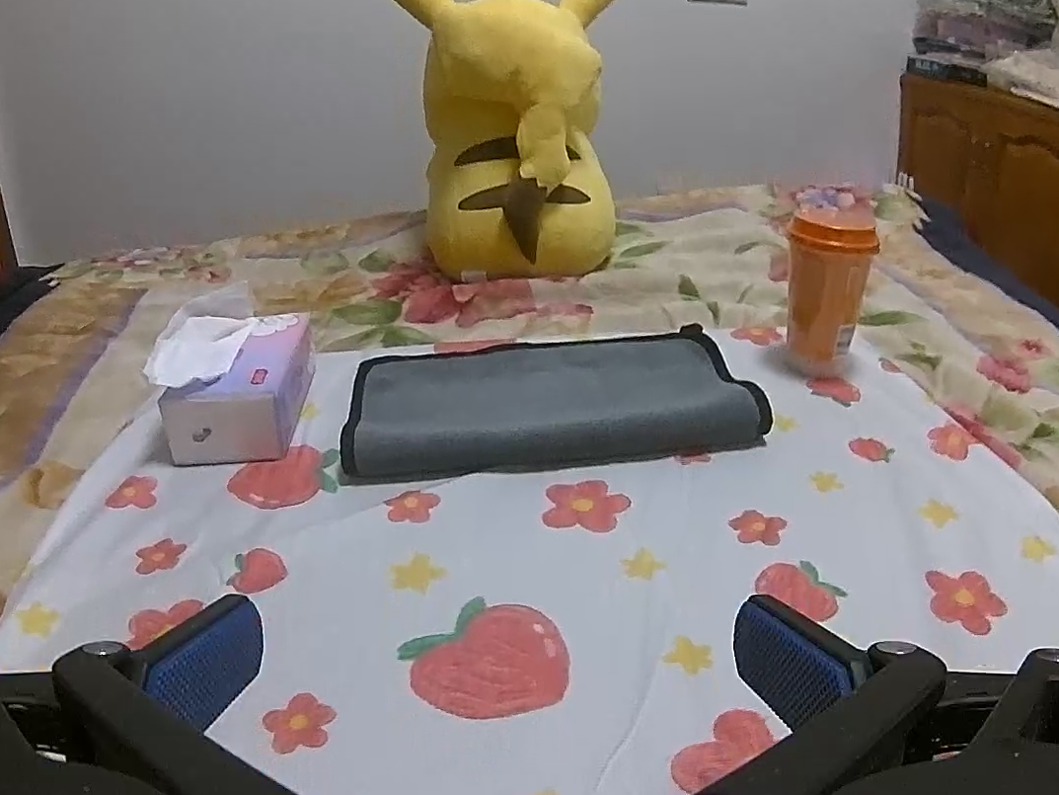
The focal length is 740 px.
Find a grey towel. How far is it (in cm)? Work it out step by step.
Pixel: (550, 405)
Endpoints: (344, 426), (756, 384)
Apparent size = √((756 − 344)² + (426 − 384)²) = 414 px
Real size ≈ 30.4 cm
Distance from the camera = focal length × real size / apparent size = 740 × 30.4 / 414 = 54.3 cm
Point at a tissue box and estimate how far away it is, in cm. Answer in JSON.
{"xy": [239, 394], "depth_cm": 49.7}
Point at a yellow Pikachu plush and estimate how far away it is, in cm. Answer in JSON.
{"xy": [517, 144], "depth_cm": 82.7}
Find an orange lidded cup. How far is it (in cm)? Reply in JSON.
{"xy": [827, 291], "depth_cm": 56.9}
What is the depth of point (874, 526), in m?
0.425
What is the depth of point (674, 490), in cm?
47.5
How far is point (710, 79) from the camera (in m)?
1.761
